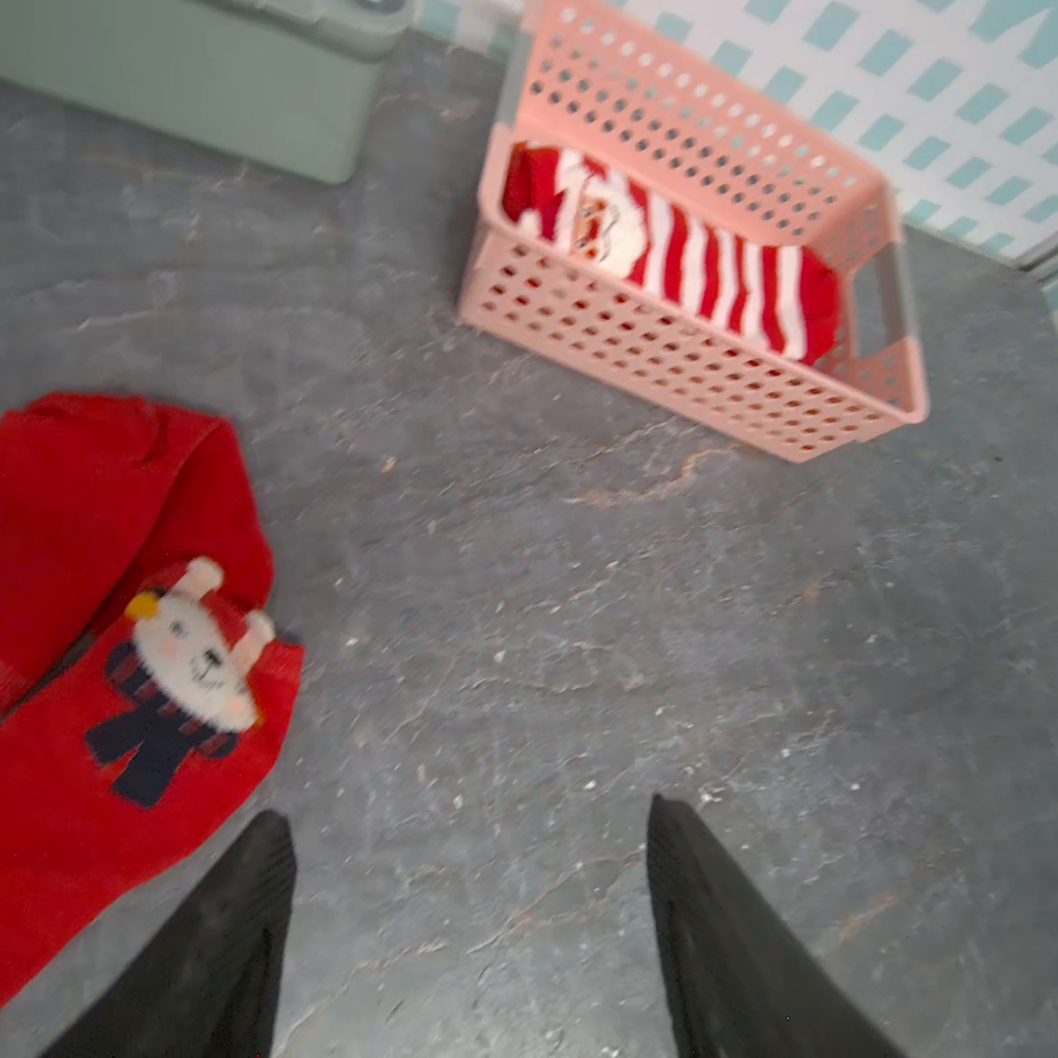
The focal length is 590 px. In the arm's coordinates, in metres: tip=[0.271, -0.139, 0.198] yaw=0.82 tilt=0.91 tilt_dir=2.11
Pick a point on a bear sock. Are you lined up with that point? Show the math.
Bear sock: at (24, 805)
Going straight down, the gripper lands at: (322, 800)
Offset right in the image ≈ -0.108 m
Offset up in the image ≈ 0.002 m
Image right, in the arm's axes = (cos(yaw), sin(yaw)) = (cos(0.82), sin(0.82)) = (0.682, 0.731)
Image up, in the arm's axes = (-sin(yaw), cos(yaw)) = (-0.731, 0.682)
Move = offset right × image right + offset up × image up = -0.108 × (0.682, 0.731) + 0.002 × (-0.731, 0.682) = (-0.075, -0.078) m
Target = tip + move = (0.271, -0.139) + (-0.075, -0.078) = (0.196, -0.217) m
Distance to move = √((-0.075)² + (-0.078)²) = 0.108 m
Lined up (within 0.02 m)? 0.108 ≥ 0.02, so no
